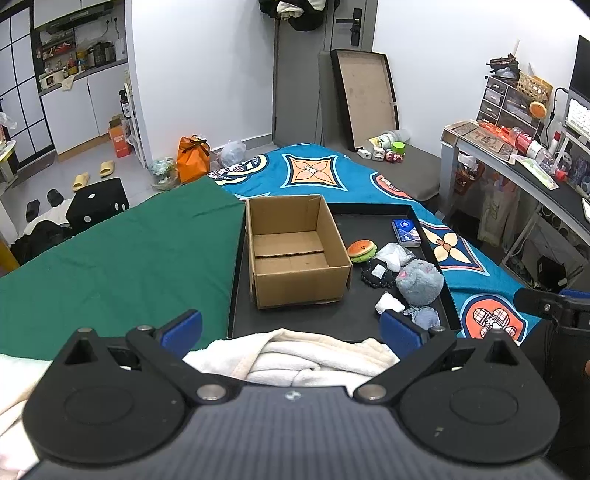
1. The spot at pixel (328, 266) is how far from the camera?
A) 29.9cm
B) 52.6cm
B
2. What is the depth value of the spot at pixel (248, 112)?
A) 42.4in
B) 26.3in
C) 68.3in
C
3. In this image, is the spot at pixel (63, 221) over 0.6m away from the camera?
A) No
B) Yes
B
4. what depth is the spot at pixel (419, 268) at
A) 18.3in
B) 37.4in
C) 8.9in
A
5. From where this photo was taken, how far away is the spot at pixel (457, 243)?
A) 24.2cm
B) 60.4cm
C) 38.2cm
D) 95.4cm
B
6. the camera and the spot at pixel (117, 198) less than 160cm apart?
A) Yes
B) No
A
